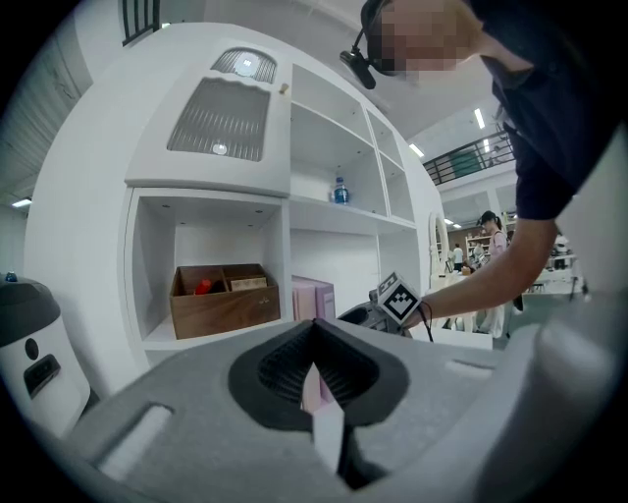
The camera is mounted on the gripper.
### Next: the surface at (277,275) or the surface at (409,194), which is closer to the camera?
surface at (277,275)

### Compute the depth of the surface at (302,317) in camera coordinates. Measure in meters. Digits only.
0.273

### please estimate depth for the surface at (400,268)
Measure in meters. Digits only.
0.735

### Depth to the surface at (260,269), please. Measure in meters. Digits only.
0.349

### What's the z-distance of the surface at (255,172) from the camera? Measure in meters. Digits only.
0.239

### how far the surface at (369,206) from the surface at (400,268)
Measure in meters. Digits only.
0.411

